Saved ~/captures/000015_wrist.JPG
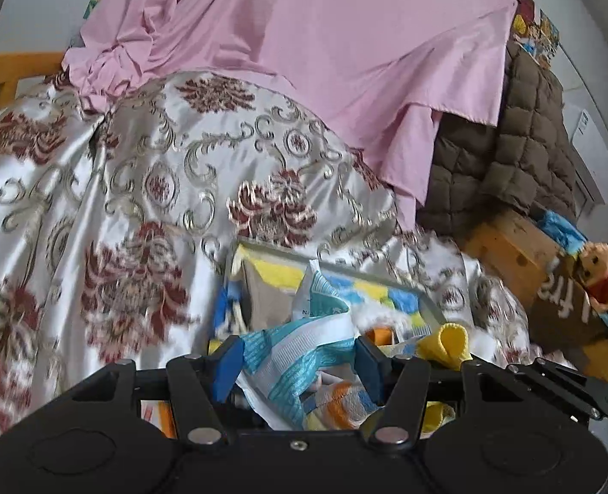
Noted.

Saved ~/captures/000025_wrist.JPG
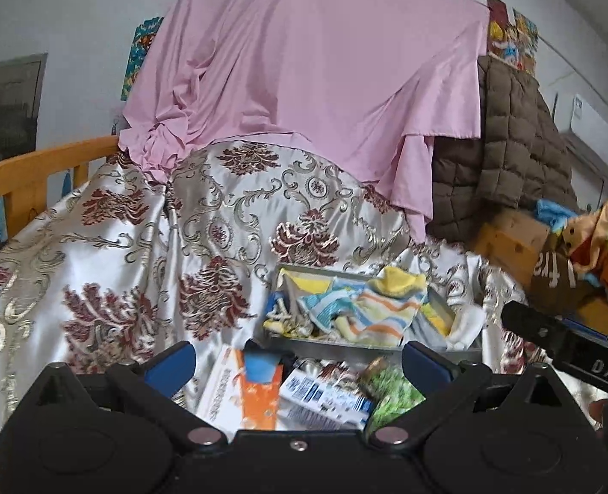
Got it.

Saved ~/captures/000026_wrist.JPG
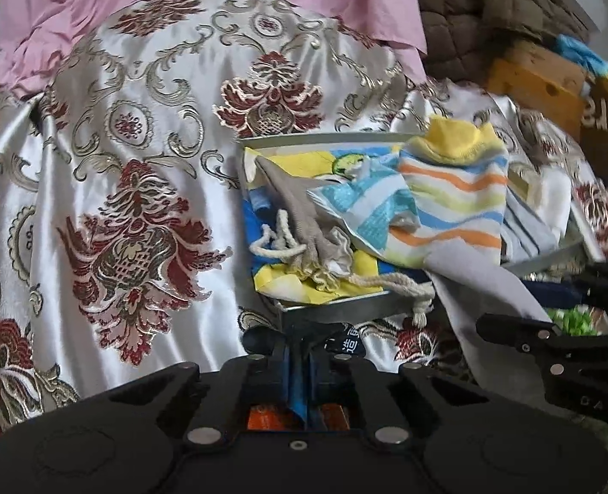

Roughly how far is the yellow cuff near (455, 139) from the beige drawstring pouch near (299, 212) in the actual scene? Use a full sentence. The vector from the yellow cuff near (455, 139) to the beige drawstring pouch near (299, 212) has a length of 17.4 cm.
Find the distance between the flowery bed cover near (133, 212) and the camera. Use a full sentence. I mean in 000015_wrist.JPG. Seen from the camera, the flowery bed cover near (133, 212) lies at a depth of 38.2 cm.
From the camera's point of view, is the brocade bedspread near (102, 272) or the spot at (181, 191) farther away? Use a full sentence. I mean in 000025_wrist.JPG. Of the spot at (181, 191) and the brocade bedspread near (102, 272), the one farther from the camera is the spot at (181, 191).
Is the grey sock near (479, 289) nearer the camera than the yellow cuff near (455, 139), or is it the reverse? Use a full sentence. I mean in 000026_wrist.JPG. Between the grey sock near (479, 289) and the yellow cuff near (455, 139), the one that comes first in depth is the grey sock.
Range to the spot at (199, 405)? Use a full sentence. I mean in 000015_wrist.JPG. The spot at (199, 405) lies at roughly 6.8 cm from the camera.
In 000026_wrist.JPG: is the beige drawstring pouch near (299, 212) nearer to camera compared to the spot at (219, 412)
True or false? false
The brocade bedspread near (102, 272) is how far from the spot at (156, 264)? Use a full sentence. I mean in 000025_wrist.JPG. Going straight from the spot at (156, 264) to the brocade bedspread near (102, 272) covers 11.2 cm.
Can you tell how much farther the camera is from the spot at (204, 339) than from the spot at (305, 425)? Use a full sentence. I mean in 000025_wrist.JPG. Taking the spot at (305, 425) as the reference, the spot at (204, 339) is farther away by 8.0 cm.
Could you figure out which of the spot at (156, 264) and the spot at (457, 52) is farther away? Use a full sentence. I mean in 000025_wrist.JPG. Of the two, the spot at (156, 264) and the spot at (457, 52), the farther is the spot at (457, 52).
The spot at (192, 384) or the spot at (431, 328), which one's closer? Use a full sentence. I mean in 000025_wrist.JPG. In the depth comparison of the spot at (431, 328) and the spot at (192, 384), the closer one is the spot at (192, 384).
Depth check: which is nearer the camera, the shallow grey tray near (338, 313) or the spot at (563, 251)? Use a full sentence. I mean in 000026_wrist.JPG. Of the shallow grey tray near (338, 313) and the spot at (563, 251), the shallower in depth is the shallow grey tray near (338, 313).
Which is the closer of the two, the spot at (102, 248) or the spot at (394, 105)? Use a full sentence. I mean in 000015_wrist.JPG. The spot at (102, 248) and the spot at (394, 105) differ in depth, and the closer of them is the spot at (102, 248).
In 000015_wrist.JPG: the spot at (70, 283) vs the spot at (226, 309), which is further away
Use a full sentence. Of the spot at (70, 283) and the spot at (226, 309), the one with the larger depth is the spot at (226, 309).
